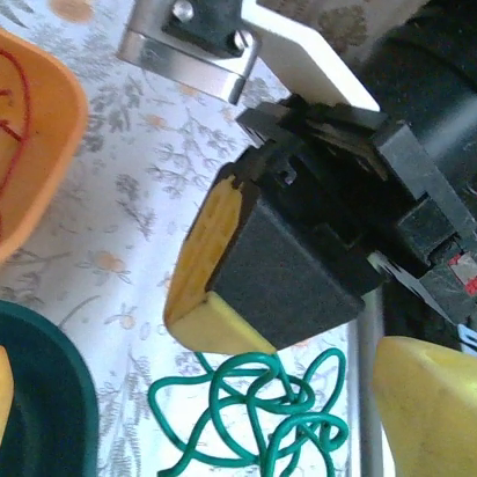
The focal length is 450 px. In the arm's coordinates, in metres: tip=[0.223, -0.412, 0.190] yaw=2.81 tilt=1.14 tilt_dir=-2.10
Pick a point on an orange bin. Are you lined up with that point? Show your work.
Orange bin: at (57, 118)
Going straight down, the gripper lands at: (85, 446)
Gap right in the picture: about -0.037 m
Gap up in the picture: about 0.185 m
Picture right, in the arm's axes = (cos(yaw), sin(yaw)) = (cos(2.81), sin(2.81)) = (-0.946, 0.326)
Picture up, in the arm's axes = (-sin(yaw), cos(yaw)) = (-0.326, -0.946)
Move = gap right * picture right + gap up * picture up = -0.037 * (-0.946, 0.326) + 0.185 * (-0.326, -0.946) = (-0.025, -0.187) m
Goal = tip + move = (0.223, -0.412) + (-0.025, -0.187) = (0.198, -0.599) m
Length of the move = sqrt((-0.025)^2 + (-0.187)^2) = 0.189 m
Lined up (within 0.02 m)? 0.189 >= 0.02, so no
